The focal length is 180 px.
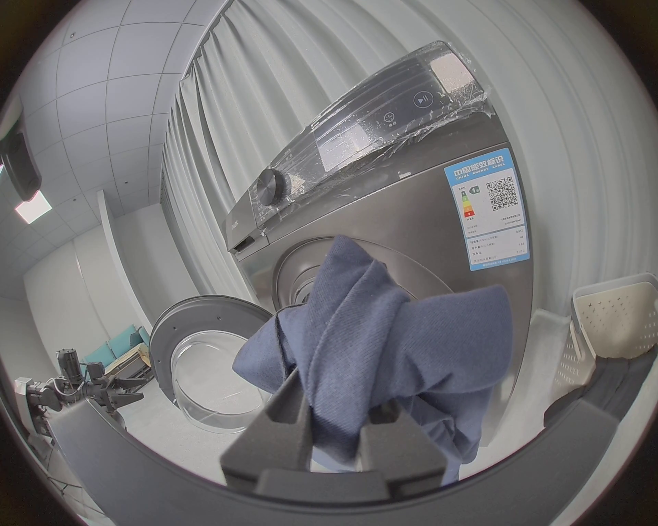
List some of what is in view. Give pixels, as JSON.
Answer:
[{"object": "garment", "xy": [383, 328]}]

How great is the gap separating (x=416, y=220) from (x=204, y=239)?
189.3 centimetres

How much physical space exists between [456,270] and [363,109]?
199mm

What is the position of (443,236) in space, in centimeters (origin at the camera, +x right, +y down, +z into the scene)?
(11.8, -2.7, 16.4)

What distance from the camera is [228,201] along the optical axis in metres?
1.194

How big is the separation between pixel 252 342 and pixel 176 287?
3853 mm

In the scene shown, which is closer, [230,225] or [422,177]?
[422,177]

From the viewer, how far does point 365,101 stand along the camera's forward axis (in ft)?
0.476

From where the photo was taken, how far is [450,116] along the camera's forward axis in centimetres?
10.6

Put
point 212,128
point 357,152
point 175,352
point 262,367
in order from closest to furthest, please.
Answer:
point 262,367, point 357,152, point 175,352, point 212,128

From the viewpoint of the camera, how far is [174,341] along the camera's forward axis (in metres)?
0.343

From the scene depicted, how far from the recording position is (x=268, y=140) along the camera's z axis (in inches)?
32.33

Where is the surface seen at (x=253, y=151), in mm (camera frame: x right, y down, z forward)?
(-454, -660, 908)

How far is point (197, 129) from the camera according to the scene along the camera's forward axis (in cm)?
103.2

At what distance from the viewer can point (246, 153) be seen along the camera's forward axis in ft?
3.080

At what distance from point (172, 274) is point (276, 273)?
143.75 inches

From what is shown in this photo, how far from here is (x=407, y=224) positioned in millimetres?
182

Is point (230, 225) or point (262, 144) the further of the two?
point (262, 144)
